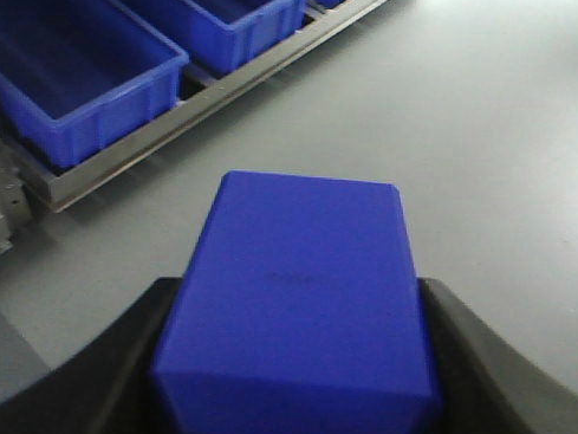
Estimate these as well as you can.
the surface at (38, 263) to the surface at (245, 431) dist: 1.35 metres
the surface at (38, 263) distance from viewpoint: 1.33 metres
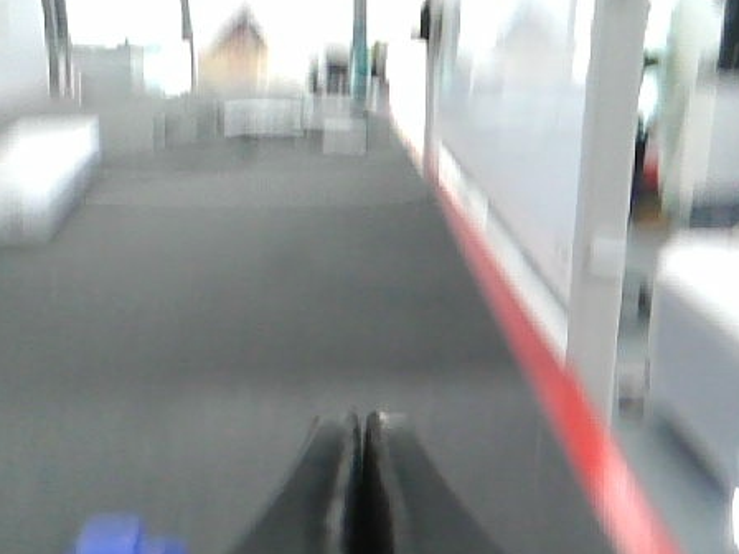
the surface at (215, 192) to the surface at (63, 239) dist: 0.34 metres
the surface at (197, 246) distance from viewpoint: 1.04 metres
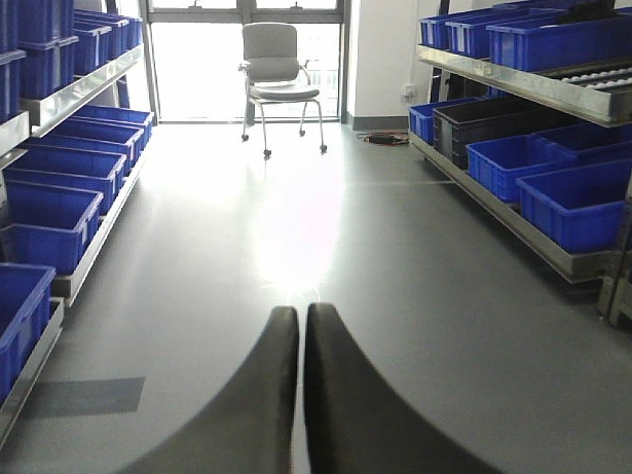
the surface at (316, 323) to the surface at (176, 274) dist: 2.03 metres
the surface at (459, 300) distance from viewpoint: 1.90 metres
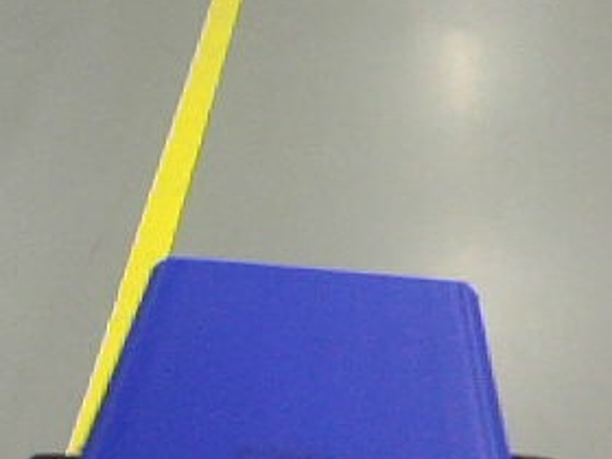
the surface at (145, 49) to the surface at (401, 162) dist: 0.55 metres
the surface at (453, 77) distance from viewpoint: 2.04 metres
